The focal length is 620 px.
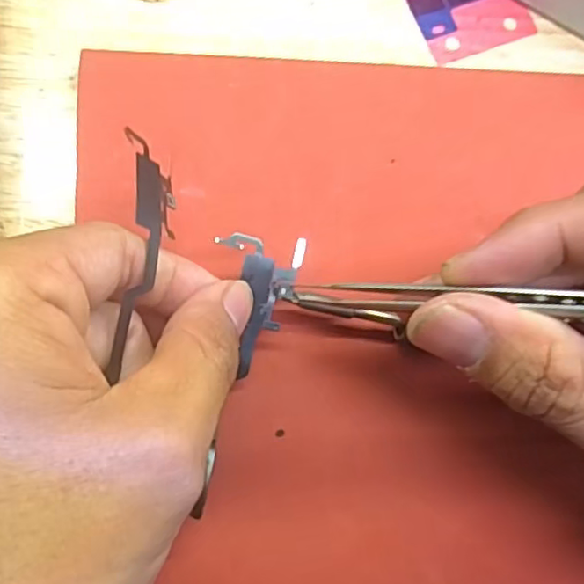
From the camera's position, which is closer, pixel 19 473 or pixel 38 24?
pixel 19 473

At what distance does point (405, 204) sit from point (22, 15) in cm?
13.8

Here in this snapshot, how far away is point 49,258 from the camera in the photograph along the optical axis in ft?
0.401

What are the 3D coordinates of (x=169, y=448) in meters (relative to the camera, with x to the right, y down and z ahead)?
(-0.024, 0.030, 0.115)

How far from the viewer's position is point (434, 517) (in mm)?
186

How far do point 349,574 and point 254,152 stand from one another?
13.2 cm

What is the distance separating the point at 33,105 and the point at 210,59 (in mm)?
59

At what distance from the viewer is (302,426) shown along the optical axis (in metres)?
0.184

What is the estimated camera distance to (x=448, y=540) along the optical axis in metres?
0.185

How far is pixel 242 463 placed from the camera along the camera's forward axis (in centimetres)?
17.8

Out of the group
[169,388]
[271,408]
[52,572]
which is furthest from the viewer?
[271,408]

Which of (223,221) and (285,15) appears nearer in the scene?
(223,221)

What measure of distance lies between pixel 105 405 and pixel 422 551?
11.5 cm

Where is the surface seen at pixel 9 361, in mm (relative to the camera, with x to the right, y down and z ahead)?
(-51, 13, 105)

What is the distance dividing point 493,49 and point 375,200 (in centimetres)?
7.6

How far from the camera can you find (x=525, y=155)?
220mm

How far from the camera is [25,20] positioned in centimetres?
19.8

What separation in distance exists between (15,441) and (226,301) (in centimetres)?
7.1

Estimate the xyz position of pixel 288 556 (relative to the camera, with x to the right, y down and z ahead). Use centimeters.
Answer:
(-0.2, 7.7, 17.6)

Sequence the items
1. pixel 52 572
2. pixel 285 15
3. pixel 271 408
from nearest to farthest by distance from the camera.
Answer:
pixel 52 572 → pixel 271 408 → pixel 285 15

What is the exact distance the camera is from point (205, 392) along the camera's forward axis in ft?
0.430

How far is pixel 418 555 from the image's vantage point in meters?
0.183

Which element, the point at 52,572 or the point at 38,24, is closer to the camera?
the point at 52,572
